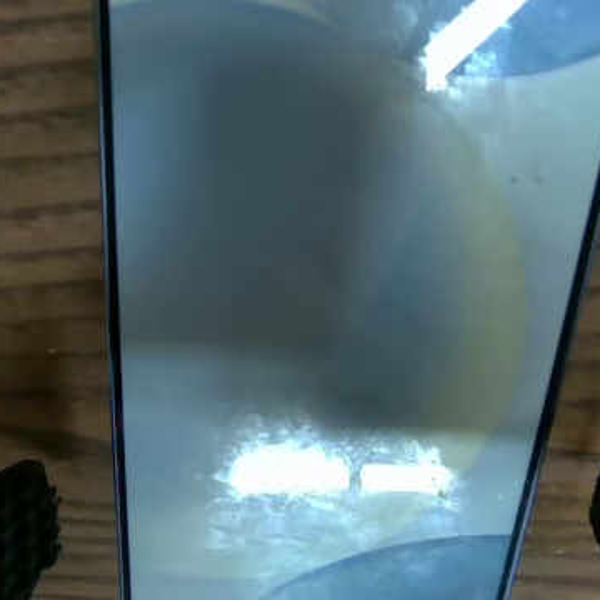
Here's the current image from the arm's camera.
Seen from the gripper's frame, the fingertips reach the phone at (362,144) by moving 1 cm to the right, 6 cm up and 2 cm forward.
